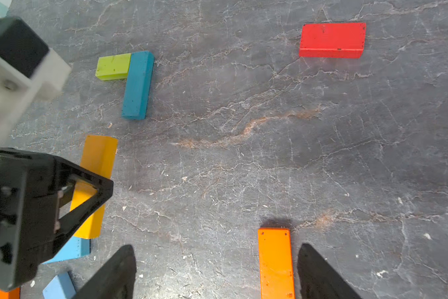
hand lateral shift for the orange bar at (277, 283) (mm; use signs: + is right): 53
up-down alignment to the orange bar at (277, 283), tool frame (mm; count down as positive): 110
TCP to the orange bar at (277, 283) along tool axis (mm): 60
